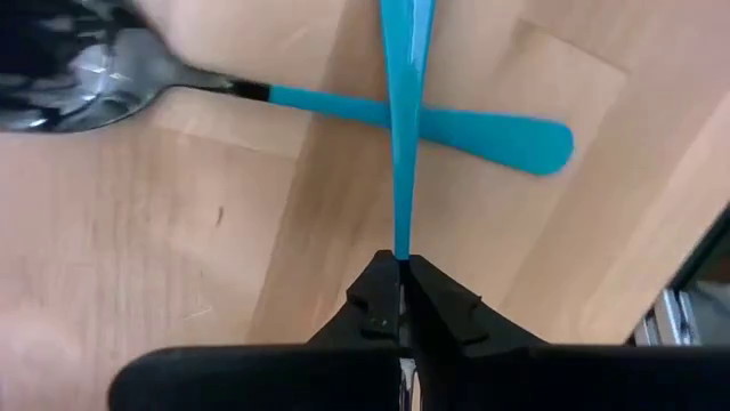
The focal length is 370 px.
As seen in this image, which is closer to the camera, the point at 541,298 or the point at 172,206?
the point at 172,206

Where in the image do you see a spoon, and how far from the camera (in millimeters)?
(79, 79), 76 millimeters

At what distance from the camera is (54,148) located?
8.4 centimetres

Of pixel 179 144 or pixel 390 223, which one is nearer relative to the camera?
pixel 179 144

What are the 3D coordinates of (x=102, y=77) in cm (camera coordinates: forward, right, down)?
(7.7, -5.6, -2.8)

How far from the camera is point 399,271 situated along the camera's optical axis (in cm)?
9.4

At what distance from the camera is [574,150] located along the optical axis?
12.2 centimetres

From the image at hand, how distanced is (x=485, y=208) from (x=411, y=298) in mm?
53

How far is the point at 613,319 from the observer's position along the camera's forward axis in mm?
168

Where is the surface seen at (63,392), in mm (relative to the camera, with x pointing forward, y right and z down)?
(110, -92, 55)

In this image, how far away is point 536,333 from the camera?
0.517ft

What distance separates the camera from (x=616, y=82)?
0.379 feet

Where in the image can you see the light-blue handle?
(398, 247)

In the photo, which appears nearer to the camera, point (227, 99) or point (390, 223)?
point (227, 99)

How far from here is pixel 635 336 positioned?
0.580 feet

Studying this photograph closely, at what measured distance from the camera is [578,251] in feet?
0.470

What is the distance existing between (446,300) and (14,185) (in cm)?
10.1

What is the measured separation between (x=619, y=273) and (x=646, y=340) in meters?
0.047

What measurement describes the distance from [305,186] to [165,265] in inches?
1.75
